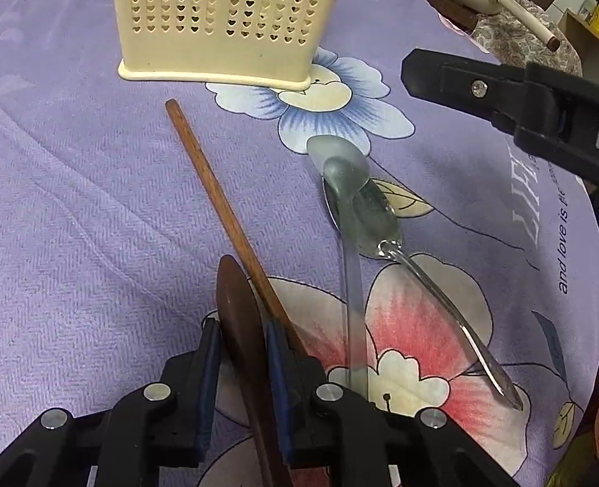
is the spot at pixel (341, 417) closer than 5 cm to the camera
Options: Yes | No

No

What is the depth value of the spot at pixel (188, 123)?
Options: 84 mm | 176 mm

176 mm

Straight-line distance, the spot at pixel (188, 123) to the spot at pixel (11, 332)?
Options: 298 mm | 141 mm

141 mm

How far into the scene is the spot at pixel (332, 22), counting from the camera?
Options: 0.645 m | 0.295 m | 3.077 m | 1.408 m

0.295 m

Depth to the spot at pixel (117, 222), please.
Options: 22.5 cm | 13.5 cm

13.5 cm

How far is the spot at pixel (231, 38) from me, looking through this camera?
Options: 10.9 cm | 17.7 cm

17.7 cm

